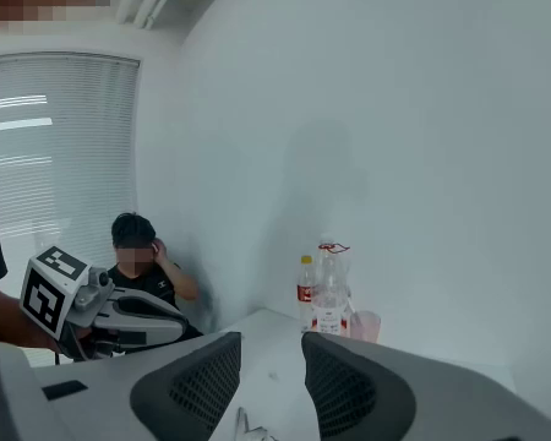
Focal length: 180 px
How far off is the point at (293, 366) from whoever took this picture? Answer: approx. 0.381 m
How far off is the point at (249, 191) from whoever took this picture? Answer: approx. 0.642 m
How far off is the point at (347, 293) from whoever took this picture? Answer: approx. 0.442 m
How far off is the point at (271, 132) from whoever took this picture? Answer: approx. 0.569 m
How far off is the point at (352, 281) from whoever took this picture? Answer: approx. 0.451 m
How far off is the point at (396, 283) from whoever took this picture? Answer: approx. 0.384 m
